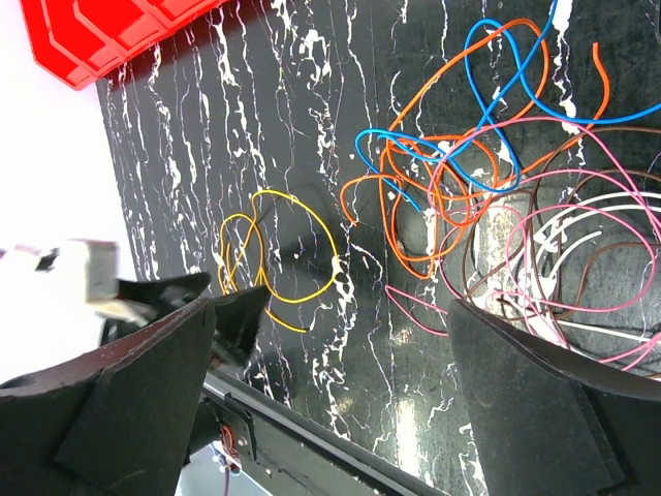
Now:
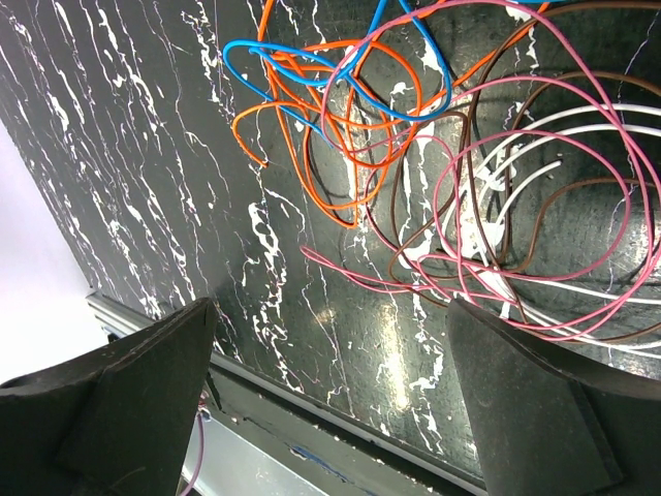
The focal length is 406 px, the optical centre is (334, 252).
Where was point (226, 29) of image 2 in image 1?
[344, 122]
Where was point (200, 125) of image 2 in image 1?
[303, 190]
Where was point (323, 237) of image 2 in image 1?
[397, 286]
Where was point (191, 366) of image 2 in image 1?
on the gripper
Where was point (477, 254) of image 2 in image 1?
[532, 304]
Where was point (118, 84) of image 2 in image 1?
[237, 154]
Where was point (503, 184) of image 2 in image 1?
[556, 247]
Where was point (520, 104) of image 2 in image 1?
[570, 189]
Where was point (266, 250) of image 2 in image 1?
[341, 297]
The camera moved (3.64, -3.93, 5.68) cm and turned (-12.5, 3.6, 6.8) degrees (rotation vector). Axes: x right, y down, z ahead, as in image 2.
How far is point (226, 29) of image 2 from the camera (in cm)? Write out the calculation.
Match in image 1: (344, 122)
Lens distortion: small
Without the rotation = (344, 122) rotated by (12.5, -3.6, -6.8) degrees = (295, 16)
Parallax in x = 295 − 226 = 69 px
Pixels from centre = 295 − 334 = -39 px
Depth = (focal length × move right − pixels from centre × move ahead) / parallax = (406 × 3.64 − (-39) × 5.68) / 69 = (1477.84 − (-221.52)) / 69 = 1699.36 / 69 = 24.6 cm
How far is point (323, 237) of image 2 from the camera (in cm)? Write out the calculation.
Match in image 1: (397, 286)
Lens distortion: small
Without the rotation = (397, 286) rotated by (12.5, -3.6, -6.8) degrees = (370, 191)
Parallax in x = 370 − 323 = 47 px
Pixels from centre = 370 − 334 = 36 px
Depth = (focal length × move right − pixels from centre × move ahead) / parallax = (406 × 3.64 − 36 × 5.68) / 47 = (1477.84 − 204.48) / 47 = 1273.36 / 47 = 27.1 cm
